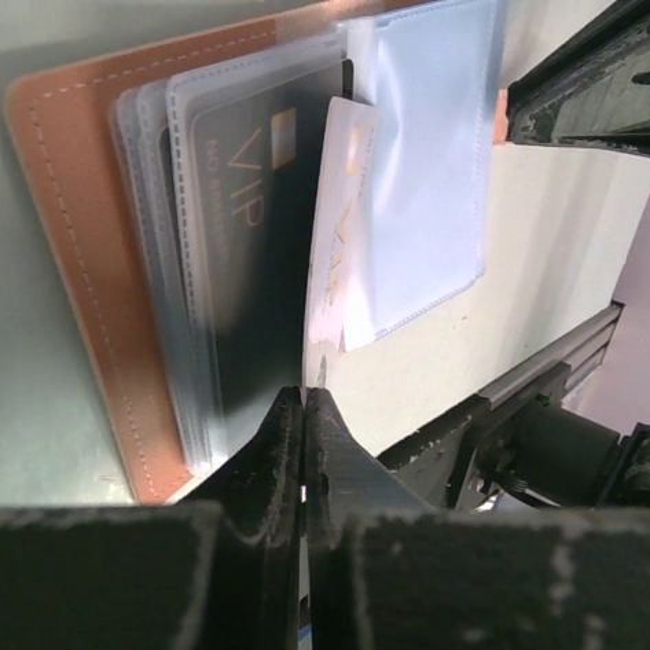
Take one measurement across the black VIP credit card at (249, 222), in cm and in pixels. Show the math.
Real span: about 6.8 cm
Opposite edges: (222, 399), (271, 88)
Span in the image = sqrt((271 - 222)^2 + (399 - 88)^2) = 315 px
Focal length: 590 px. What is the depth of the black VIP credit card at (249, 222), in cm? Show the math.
Depth = focal length * real span / span in the image = 590 * 6.8 / 315 = 12.7 cm
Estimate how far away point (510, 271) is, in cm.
31.1
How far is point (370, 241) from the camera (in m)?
0.164
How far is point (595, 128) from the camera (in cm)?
18.0
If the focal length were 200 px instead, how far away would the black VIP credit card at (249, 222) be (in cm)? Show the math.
Depth = focal length * real span / span in the image = 200 * 6.8 / 315 = 4.3 cm
